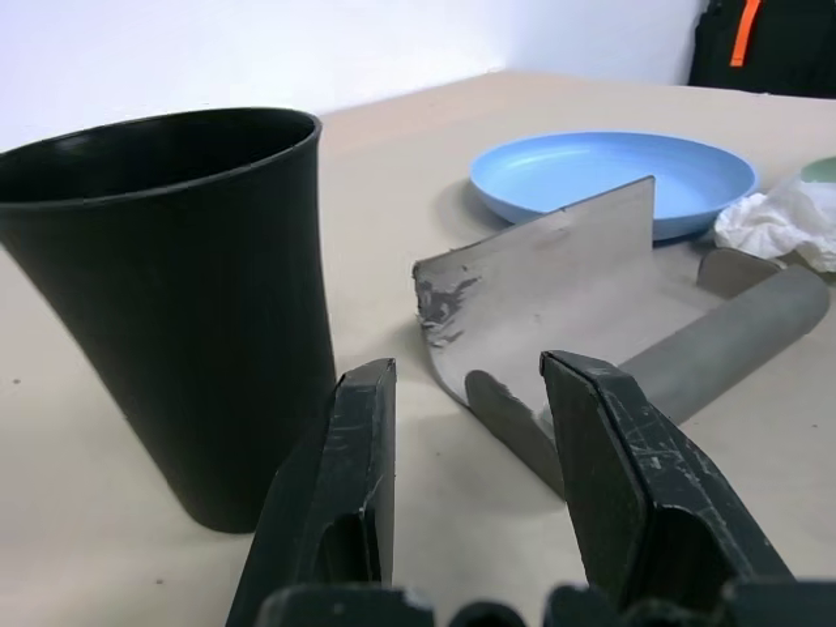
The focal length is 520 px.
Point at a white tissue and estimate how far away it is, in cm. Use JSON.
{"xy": [779, 222], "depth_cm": 24.5}
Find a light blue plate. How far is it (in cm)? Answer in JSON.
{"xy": [529, 176], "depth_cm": 41.2}
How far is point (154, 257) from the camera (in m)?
0.105
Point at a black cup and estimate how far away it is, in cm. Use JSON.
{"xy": [163, 231], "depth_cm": 10.2}
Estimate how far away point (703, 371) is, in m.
0.194
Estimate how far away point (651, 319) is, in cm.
24.9
